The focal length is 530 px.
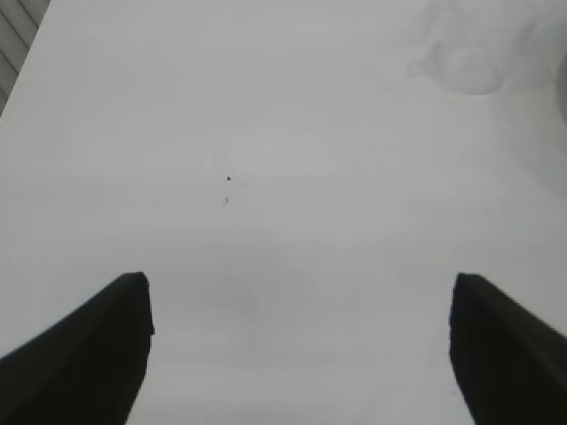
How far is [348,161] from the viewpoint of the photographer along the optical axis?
411 millimetres

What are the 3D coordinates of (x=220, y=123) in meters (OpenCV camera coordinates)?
(-0.052, -0.074, 0.438)

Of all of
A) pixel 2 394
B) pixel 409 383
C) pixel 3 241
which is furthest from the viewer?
pixel 3 241

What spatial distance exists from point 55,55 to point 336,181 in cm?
29.3

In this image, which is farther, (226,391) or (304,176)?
(304,176)

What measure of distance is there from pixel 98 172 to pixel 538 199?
33.8 cm

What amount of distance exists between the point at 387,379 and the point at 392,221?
112 millimetres

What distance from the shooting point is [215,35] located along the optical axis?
0.493 meters

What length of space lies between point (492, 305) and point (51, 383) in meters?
0.077

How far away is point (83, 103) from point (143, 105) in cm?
5.3

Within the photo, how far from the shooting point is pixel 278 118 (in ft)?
1.434

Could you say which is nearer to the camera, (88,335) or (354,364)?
(88,335)

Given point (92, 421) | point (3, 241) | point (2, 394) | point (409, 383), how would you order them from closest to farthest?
point (2, 394) < point (92, 421) < point (409, 383) < point (3, 241)

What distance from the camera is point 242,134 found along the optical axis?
0.430m

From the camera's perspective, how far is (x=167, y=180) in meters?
0.414

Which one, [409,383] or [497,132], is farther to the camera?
[497,132]

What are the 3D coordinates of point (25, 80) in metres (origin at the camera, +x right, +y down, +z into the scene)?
(-0.232, -0.119, 0.480)

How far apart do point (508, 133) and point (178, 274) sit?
279mm

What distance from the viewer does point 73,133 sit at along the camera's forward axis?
17.49 inches

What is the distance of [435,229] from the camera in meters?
0.376

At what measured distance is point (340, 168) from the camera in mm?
408

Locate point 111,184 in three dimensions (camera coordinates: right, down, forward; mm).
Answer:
(-134, -22, 416)

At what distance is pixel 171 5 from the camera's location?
51.9 centimetres
